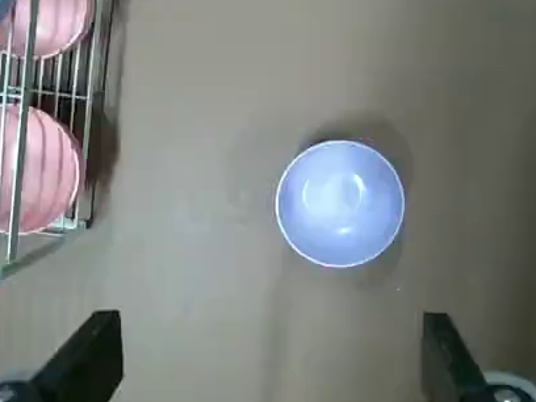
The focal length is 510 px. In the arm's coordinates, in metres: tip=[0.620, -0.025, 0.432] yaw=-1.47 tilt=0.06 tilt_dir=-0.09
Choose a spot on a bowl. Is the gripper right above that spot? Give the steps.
Bowl: pixel (339, 193)
Going straight down, the gripper lands at: (296, 176)
Error right in the picture: about 0.050 m
Error up in the picture: about -0.020 m
Picture right, in the arm's axes = (cos(yaw), sin(yaw)) = (cos(-1.47), sin(-1.47)) = (0.101, -0.995)
Picture up, in the arm's axes = (-sin(yaw), cos(yaw)) = (0.995, 0.101)
Move = error right * picture right + error up * picture up = 0.050 * (0.101, -0.995) + (-0.020) * (0.995, 0.101) = (-0.015, -0.052) m
New position = tip + move = (0.620, -0.025) + (-0.015, -0.052) = (0.605, -0.077) m
Length of the move = sqrt((-0.015)^2 + (-0.052)^2) = 0.054 m
Lined up (within 0.02 m)? 0.054 >= 0.02, so no
